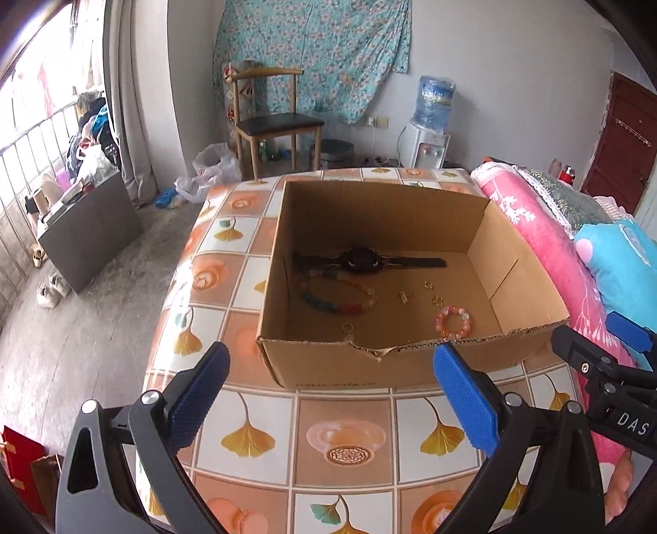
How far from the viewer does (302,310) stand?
299mm

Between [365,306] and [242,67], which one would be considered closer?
[365,306]

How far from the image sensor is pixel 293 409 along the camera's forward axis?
0.730ft

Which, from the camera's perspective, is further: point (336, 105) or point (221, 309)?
point (336, 105)

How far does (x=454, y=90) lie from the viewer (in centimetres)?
119.6

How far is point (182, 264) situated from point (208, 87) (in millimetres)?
1657

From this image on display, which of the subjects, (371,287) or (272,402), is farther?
(371,287)

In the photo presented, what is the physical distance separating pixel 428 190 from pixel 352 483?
349mm

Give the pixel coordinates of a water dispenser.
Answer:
[427, 131]

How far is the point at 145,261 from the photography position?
98.0cm

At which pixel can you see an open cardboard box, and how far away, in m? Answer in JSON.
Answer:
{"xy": [329, 370], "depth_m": 0.188}

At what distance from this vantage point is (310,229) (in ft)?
1.13

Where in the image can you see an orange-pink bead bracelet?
(453, 323)

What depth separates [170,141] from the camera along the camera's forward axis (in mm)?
1130

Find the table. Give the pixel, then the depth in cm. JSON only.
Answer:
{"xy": [341, 431], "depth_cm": 20.9}

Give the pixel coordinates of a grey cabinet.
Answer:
[90, 229]

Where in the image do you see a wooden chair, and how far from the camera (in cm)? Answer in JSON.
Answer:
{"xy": [271, 123], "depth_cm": 109.0}

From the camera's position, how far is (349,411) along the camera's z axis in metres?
0.22

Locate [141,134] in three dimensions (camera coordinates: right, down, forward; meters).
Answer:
(-1.140, -0.861, 1.034)

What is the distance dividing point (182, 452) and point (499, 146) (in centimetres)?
248.2

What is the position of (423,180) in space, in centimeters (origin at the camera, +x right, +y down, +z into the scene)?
(23.3, -23.4, 55.7)

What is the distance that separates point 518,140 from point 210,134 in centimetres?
248.4

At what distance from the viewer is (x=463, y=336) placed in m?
0.27
